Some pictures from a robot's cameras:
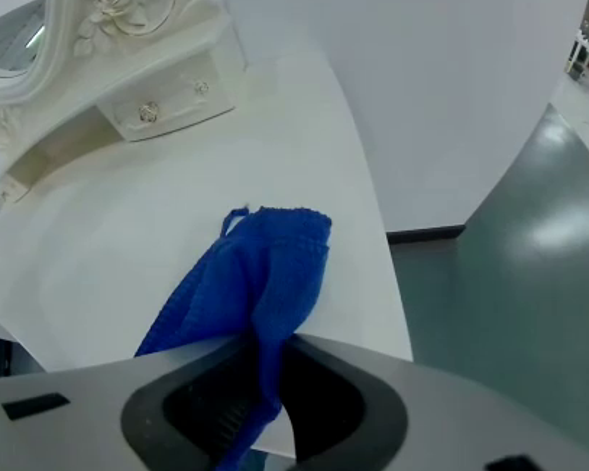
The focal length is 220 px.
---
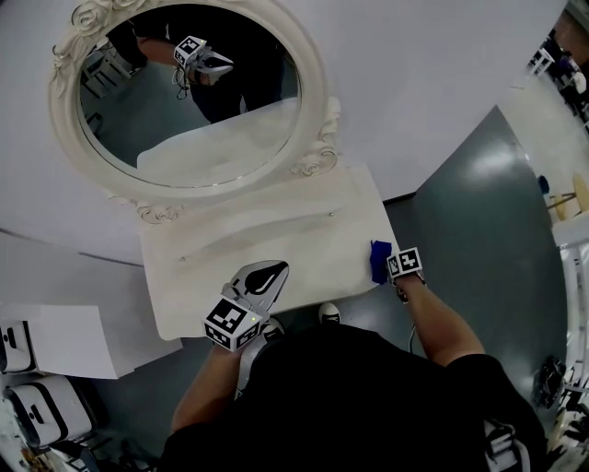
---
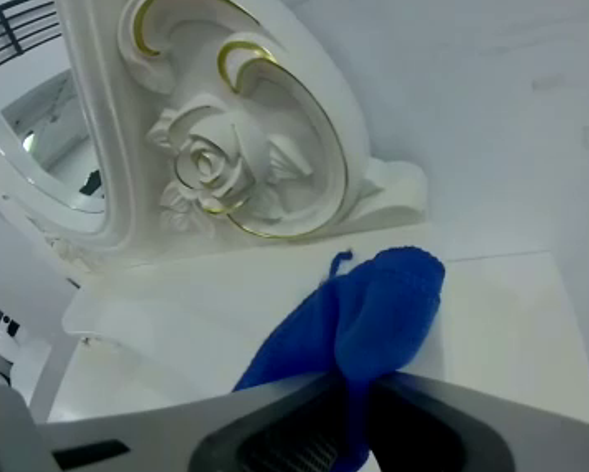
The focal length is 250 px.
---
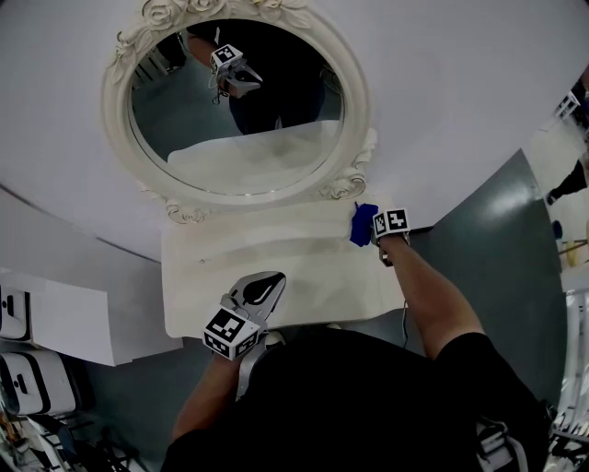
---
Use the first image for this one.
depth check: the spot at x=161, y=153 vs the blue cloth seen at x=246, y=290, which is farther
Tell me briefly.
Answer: The spot at x=161, y=153.
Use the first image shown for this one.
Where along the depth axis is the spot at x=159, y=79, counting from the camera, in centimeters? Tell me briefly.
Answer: The spot at x=159, y=79 sits about 17.4 cm away.
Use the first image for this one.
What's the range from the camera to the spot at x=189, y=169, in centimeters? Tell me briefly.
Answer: Its depth is about 20.0 cm.
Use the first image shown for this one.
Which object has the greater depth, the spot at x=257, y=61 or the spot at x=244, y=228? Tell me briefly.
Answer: the spot at x=257, y=61
